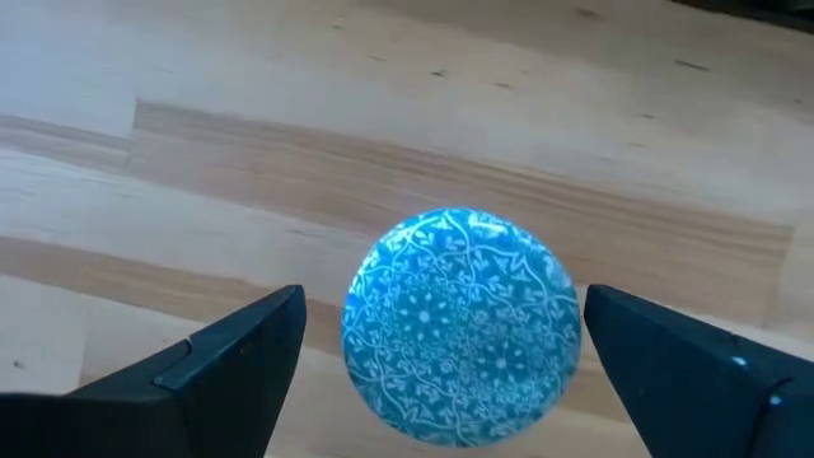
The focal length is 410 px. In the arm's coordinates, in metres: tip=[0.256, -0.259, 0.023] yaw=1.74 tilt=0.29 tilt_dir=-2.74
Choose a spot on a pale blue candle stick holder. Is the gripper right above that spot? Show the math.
Pale blue candle stick holder: at (464, 323)
Spot straight below the gripper: (454, 299)
Gap right in the picture ≈ 0.002 m
Gap up in the picture ≈ -0.003 m
Picture right, in the arm's axes = (cos(yaw), sin(yaw)) = (cos(1.74), sin(1.74)) = (-0.168, 0.986)
Picture up, in the arm's axes = (-sin(yaw), cos(yaw)) = (-0.986, -0.168)
Move = gap right × picture right + gap up × picture up = 0.002 × (-0.168, 0.986) + (-0.003) × (-0.986, -0.168) = (0.003, 0.002) m
Goal = tip + move = (0.256, -0.259) + (0.003, 0.002) = (0.259, -0.257) m
Length of the move = √(0.003² + 0.002²) = 0.004 m
Lined up (within 0.02 m)? 0.004 < 0.02, so yes
